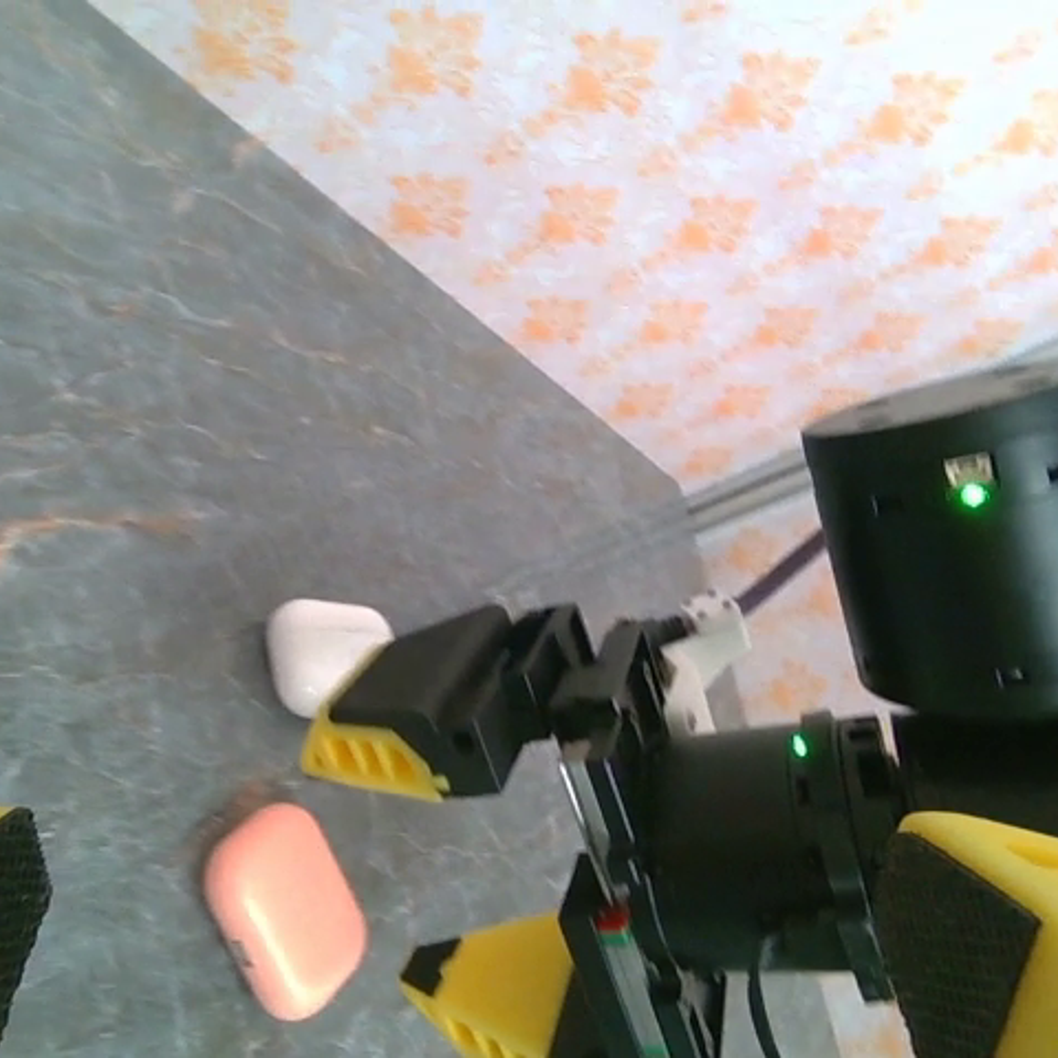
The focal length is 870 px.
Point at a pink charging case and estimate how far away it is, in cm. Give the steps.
Location: (281, 898)
Endpoints: (244, 825), (330, 997)
Size in pixels = √((330 - 244)² + (997 - 825)²) = 192 px
Physical size ≈ 5.8 cm
Distance = focal length × physical size / size in pixels = 870 × 5.8 / 192 = 26.3 cm
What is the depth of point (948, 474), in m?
0.16
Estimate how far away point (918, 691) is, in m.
0.17
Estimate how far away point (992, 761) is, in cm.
17.8
